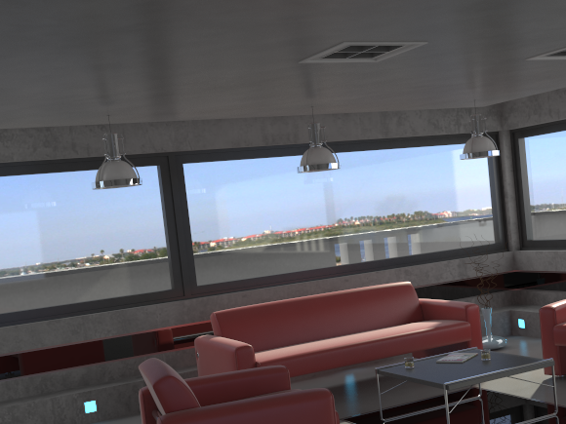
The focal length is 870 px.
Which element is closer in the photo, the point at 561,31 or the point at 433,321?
the point at 561,31

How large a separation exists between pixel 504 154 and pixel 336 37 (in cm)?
643

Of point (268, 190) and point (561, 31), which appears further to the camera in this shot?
point (268, 190)

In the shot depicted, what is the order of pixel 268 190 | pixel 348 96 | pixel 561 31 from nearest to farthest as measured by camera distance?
pixel 561 31 < pixel 348 96 < pixel 268 190

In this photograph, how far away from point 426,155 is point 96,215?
157 inches

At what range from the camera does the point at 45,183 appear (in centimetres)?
838

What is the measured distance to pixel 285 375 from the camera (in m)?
6.02

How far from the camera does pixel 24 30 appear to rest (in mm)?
3858

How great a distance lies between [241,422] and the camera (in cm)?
491

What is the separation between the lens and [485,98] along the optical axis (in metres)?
8.44

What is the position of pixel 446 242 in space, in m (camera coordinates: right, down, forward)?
(1.97, 0.36, 10.34)

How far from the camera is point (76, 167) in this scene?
8.46 m

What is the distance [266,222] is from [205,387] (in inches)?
144

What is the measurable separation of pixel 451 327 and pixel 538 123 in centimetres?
317

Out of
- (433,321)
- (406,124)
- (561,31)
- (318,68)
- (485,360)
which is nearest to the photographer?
(561,31)

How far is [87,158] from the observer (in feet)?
27.8

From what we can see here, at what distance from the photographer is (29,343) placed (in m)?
8.10

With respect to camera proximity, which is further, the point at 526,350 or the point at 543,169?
the point at 543,169

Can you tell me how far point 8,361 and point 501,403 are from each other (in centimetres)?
444

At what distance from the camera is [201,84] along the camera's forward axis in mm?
5814

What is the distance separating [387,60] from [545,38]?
38.6 inches

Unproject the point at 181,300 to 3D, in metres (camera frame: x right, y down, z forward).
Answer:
(-1.03, 0.90, 8.78)

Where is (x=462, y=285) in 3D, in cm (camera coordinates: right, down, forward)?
(215, 87, 1023)
